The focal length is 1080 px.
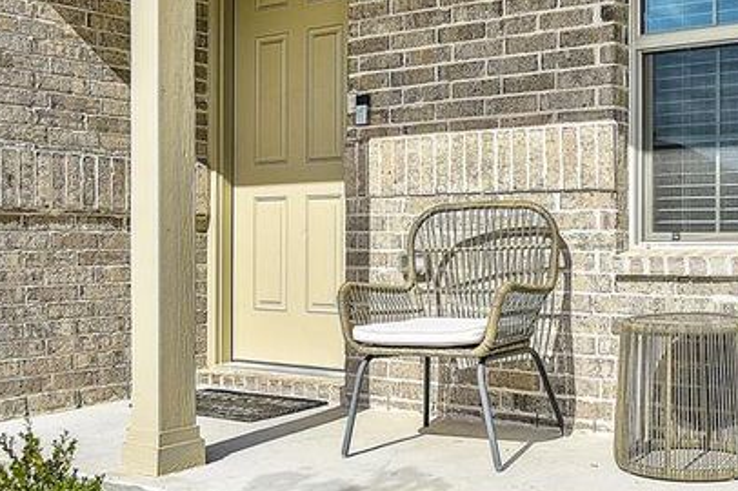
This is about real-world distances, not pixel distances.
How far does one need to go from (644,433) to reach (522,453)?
452 millimetres

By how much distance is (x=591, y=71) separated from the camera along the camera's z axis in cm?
366

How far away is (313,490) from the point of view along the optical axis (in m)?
3.08

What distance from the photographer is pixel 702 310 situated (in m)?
3.43

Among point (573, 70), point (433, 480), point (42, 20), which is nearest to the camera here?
point (433, 480)

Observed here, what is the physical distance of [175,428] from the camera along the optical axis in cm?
338

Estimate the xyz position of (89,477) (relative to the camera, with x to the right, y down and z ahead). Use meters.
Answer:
(-0.84, 0.70, 3.39)

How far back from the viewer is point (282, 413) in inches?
167

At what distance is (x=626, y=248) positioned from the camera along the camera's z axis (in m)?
3.67

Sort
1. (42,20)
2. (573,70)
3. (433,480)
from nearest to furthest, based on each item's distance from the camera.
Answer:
(433,480) < (573,70) < (42,20)

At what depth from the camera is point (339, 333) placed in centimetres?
467

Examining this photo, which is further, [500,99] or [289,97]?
[289,97]

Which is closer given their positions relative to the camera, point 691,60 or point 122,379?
point 691,60

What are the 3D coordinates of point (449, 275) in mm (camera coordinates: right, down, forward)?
(311, 113, 4080)

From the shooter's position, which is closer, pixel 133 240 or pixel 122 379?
pixel 133 240

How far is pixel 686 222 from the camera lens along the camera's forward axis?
11.9 feet

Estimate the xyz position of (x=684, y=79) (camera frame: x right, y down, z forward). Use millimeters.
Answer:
(1086, -573, 3619)

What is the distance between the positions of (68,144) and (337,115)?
43.7 inches

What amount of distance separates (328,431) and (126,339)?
4.34 ft

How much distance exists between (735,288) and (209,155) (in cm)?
253

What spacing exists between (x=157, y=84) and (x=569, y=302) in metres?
1.57

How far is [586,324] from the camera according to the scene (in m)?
3.72

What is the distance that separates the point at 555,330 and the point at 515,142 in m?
0.69
